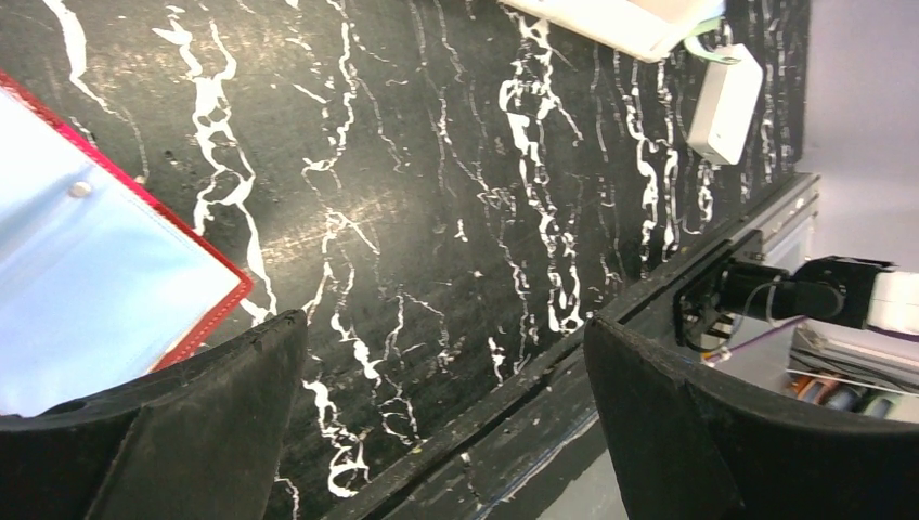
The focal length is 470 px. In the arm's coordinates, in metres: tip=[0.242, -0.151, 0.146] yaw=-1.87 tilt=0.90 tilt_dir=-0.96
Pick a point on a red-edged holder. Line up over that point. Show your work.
Red-edged holder: at (98, 282)
Going straight down, the gripper lands at: (296, 256)
Gap right in the picture ≈ -0.087 m
Gap up in the picture ≈ 0.000 m
Picture right, in the arm's axes = (cos(yaw), sin(yaw)) = (cos(-1.87), sin(-1.87)) = (-0.295, -0.956)
Picture up, in the arm's axes = (-sin(yaw), cos(yaw)) = (0.956, -0.295)
Move = gap right · picture right + gap up · picture up = -0.087 · (-0.295, -0.956) + 0.000 · (0.956, -0.295) = (0.026, 0.083) m
Goal = tip + move = (0.242, -0.151) + (0.026, 0.083) = (0.268, -0.068) m
Distance to move = √(0.026² + 0.083²) = 0.087 m
Lined up already (within 0.02 m)? 0.087 ≥ 0.02, so no
